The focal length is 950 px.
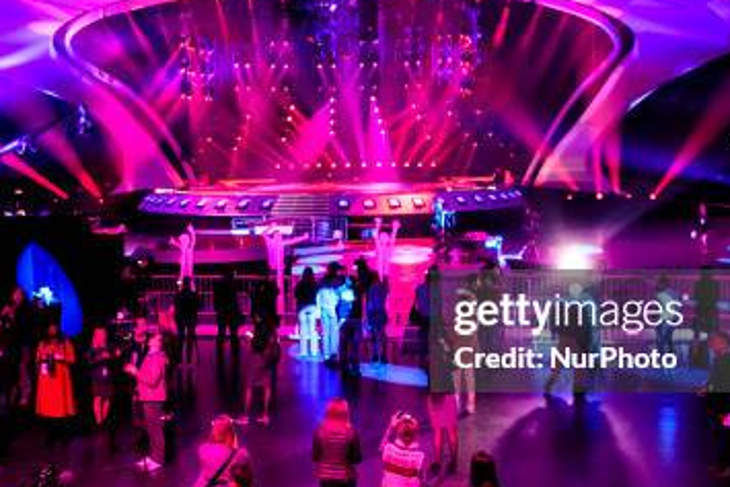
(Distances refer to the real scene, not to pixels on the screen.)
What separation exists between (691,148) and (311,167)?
45.0 ft

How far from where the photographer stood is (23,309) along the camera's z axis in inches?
441

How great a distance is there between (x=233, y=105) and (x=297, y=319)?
808 inches

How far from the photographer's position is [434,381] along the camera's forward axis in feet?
27.4

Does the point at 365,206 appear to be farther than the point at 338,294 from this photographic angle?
Yes

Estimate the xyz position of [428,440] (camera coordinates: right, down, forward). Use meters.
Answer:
(0.63, 1.98, 9.70)

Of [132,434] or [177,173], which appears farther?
[177,173]

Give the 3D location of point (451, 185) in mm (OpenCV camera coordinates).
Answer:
(2814, -1889, 31159)

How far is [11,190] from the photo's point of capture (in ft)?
94.3

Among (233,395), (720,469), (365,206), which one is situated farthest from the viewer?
(365,206)

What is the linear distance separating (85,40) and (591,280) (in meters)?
20.1

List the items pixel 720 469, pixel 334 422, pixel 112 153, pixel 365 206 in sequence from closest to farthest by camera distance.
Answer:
pixel 334 422 → pixel 720 469 → pixel 365 206 → pixel 112 153

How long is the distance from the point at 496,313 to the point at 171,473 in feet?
15.8

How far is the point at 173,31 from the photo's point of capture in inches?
1141

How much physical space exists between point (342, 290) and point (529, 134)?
20947mm

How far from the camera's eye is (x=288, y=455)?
9.38 m

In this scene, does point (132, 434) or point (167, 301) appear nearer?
point (132, 434)

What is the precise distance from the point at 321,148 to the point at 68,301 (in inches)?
941

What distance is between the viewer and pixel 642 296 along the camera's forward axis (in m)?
13.7

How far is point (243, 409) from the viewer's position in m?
10.9

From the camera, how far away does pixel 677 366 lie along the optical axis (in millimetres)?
12907

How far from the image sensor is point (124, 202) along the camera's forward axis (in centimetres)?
3038

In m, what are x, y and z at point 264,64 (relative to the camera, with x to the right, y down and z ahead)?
(-3.52, -6.25, 32.76)
